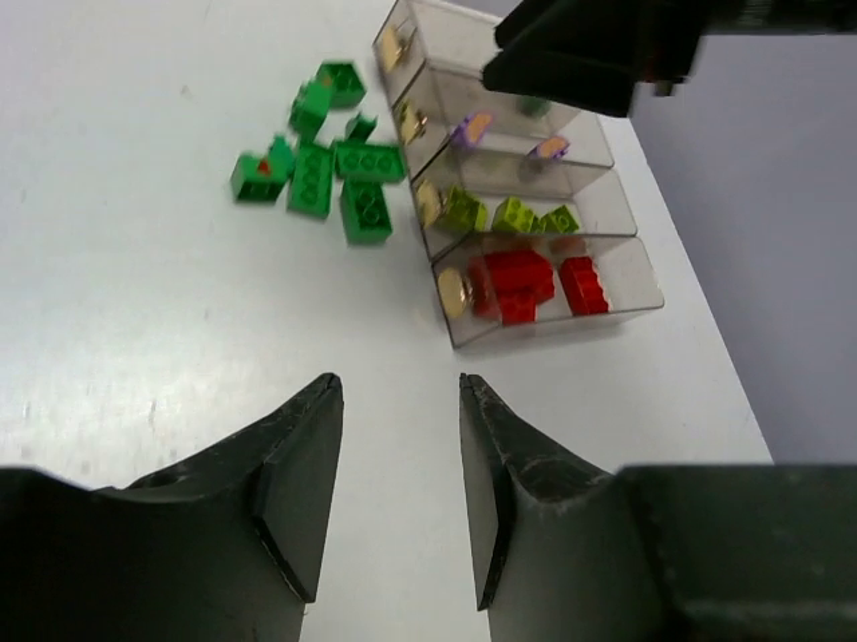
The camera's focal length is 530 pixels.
[request] What's the depth of the green lego located at (340, 76) in this frame (metres)?
[reply] 0.452 meters
[request] wondering how long the small green plastic brick located at (367, 224) is
Measure in metres.
[reply] 0.054 meters
[request] Quick check: width of the small green plastic brick located at (367, 224) (metres)?
[reply] 0.038 meters
[request] How far does the small green plastic brick located at (367, 224) sit from the green lego located at (340, 76) (metres)?
[reply] 0.142 meters
